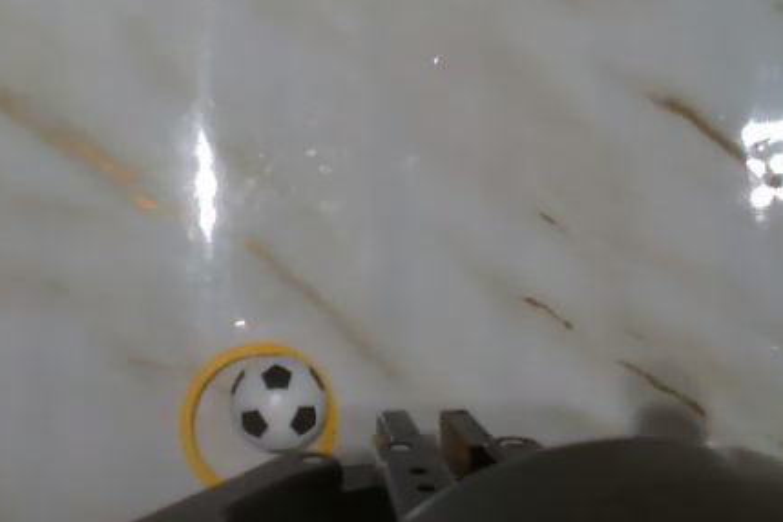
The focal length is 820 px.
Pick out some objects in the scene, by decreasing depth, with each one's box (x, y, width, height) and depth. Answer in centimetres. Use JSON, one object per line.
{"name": "yellow ring", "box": [181, 343, 157, 142], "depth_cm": 31.4}
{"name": "black and white ball", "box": [230, 356, 97, 97], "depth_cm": 28.5}

